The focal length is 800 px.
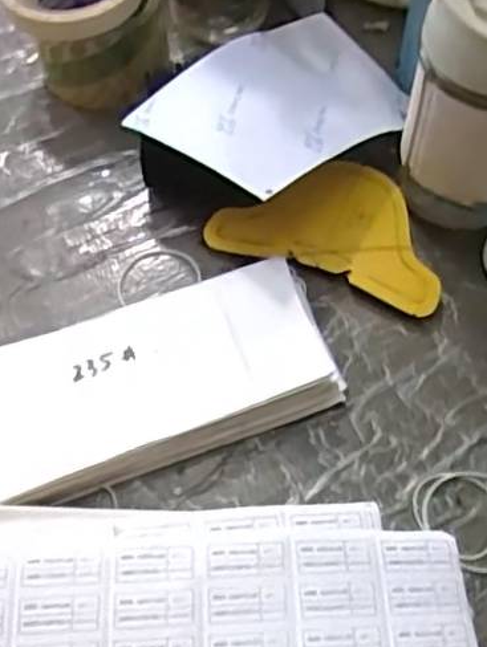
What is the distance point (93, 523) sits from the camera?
0.394 m

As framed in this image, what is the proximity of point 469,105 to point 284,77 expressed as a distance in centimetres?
13.4

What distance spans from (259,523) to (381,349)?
0.130 m

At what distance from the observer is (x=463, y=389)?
0.448 metres

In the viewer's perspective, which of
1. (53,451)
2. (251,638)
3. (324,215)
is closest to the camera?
(251,638)

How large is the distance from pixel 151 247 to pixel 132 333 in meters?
0.079

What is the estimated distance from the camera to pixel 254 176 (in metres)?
0.444

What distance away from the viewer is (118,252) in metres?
0.502

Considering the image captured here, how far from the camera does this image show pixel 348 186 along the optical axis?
19.89 inches

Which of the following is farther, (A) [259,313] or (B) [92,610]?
(A) [259,313]

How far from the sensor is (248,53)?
1.704 ft

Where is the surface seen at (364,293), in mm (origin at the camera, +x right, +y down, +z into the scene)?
(73, -18, 475)

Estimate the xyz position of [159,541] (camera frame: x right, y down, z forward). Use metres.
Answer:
(-0.040, 0.104, 0.384)

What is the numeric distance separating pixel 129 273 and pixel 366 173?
0.165 m

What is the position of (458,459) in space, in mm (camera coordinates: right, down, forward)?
(116, 73, 426)

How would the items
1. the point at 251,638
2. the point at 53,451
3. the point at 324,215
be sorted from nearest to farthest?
the point at 251,638 → the point at 53,451 → the point at 324,215

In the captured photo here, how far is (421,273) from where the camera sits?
18.79 inches

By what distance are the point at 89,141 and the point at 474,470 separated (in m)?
0.331

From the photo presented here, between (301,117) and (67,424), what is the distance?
9.00 inches

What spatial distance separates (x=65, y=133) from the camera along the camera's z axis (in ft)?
1.822

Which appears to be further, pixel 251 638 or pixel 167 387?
pixel 167 387

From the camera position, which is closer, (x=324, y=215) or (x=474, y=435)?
(x=474, y=435)

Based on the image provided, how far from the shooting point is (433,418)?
17.31 inches
